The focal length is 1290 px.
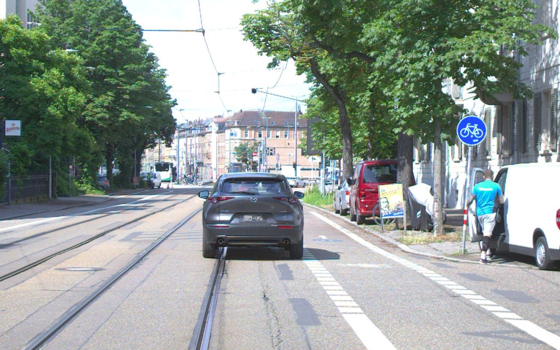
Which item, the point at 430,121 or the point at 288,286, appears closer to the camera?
the point at 288,286

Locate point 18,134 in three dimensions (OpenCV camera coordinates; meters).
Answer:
(-12.75, -1.94, 62.99)

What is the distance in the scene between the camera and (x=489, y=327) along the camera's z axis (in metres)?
13.1

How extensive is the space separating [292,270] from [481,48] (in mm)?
11376

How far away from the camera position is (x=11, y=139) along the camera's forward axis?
63.1 m

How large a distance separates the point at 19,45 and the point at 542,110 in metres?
38.5

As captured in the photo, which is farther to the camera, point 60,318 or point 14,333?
point 60,318

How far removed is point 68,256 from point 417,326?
11234 mm

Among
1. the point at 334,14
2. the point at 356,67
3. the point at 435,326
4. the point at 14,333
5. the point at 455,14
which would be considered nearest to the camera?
the point at 14,333

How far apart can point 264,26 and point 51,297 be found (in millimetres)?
38434

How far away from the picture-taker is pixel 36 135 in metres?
68.1

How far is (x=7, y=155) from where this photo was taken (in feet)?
187

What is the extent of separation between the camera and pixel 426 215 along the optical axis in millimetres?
34855

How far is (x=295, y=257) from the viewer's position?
23305 mm

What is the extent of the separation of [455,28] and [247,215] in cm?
1016

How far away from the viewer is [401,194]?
1377 inches

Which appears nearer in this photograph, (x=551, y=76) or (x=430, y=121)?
(x=430, y=121)

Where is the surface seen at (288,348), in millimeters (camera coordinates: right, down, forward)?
(75, 1499, 11250)

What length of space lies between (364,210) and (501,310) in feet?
88.6

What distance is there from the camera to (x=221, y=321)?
43.3 feet

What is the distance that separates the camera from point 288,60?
55.0 metres

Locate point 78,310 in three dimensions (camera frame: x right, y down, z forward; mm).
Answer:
(-2196, 1466, 14043)

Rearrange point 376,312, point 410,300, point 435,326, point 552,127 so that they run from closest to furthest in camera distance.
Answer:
1. point 435,326
2. point 376,312
3. point 410,300
4. point 552,127
